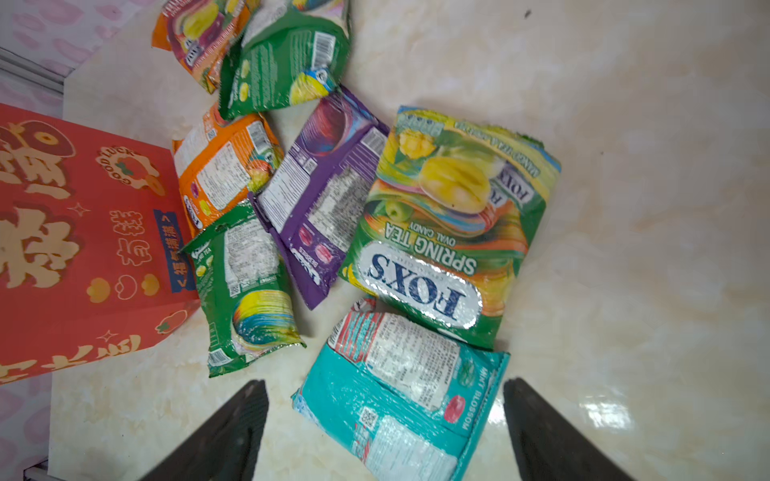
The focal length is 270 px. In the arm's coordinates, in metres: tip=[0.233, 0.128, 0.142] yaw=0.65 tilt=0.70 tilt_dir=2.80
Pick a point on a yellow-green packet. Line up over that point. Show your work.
Yellow-green packet: at (450, 225)
Spot straight below the gripper: (444, 330)
Offset right in the picture ~ 0.008 m
Offset up in the picture ~ 0.070 m
Picture right, in the arm's axes = (cos(yaw), sin(yaw)) = (cos(0.65), sin(0.65)) = (0.796, 0.605)
Picture up, in the arm's axes = (-sin(yaw), cos(yaw)) = (-0.605, 0.796)
Move = offset right * picture right + offset up * picture up = 0.008 * (0.796, 0.605) + 0.070 * (-0.605, 0.796) = (-0.036, 0.061) m
Target = tip + move = (0.233, 0.128) + (-0.036, 0.061) = (0.197, 0.189) m
Distance to move = sqrt((-0.036)**2 + 0.061**2) = 0.071 m
Lined up before the move (within 0.02 m)? 0.071 >= 0.02, so no
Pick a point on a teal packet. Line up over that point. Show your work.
Teal packet: at (400, 396)
Spot straight below the gripper: (444, 330)
Offset right in the picture ~ -0.029 m
Offset up in the picture ~ -0.042 m
Picture right, in the arm's axes = (cos(yaw), sin(yaw)) = (cos(0.65), sin(0.65)) = (0.796, 0.605)
Picture up, in the arm's axes = (-sin(yaw), cos(yaw)) = (-0.605, 0.796)
Move = offset right * picture right + offset up * picture up = -0.029 * (0.796, 0.605) + (-0.042) * (-0.605, 0.796) = (0.002, -0.051) m
Target = tip + move = (0.233, 0.128) + (0.002, -0.051) = (0.235, 0.077) m
Distance to move = sqrt(0.002**2 + (-0.051)**2) = 0.051 m
Lined up before the move (within 0.02 m)? 0.051 >= 0.02, so no
